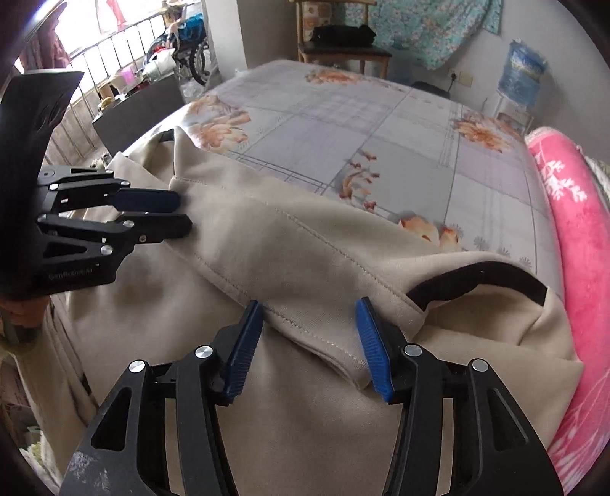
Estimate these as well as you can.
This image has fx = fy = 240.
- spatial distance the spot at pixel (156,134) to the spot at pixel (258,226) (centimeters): 22.1
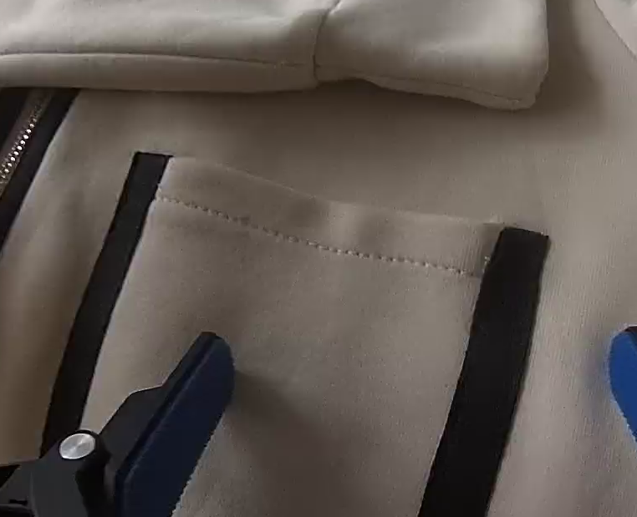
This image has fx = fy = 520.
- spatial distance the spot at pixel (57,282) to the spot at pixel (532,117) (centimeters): 14.7
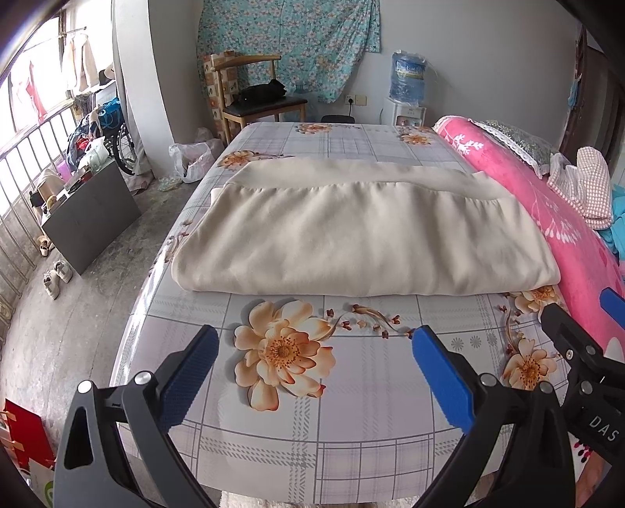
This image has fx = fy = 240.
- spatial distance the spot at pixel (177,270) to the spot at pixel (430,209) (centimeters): 30.9
